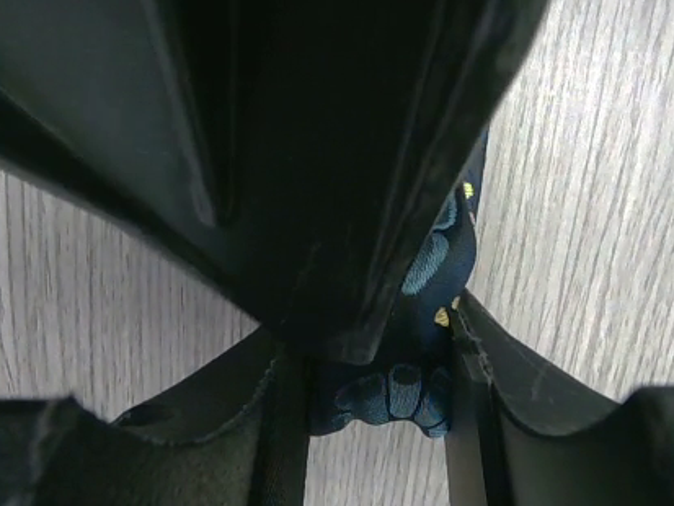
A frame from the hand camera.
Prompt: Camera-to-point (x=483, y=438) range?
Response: about 0.081m

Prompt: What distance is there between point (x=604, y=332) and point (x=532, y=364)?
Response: about 0.074m

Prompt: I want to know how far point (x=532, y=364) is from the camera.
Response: about 0.093m

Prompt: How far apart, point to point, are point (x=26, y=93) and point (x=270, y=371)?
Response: about 0.048m

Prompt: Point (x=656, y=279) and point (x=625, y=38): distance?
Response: about 0.059m

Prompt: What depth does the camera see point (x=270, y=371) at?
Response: about 0.093m

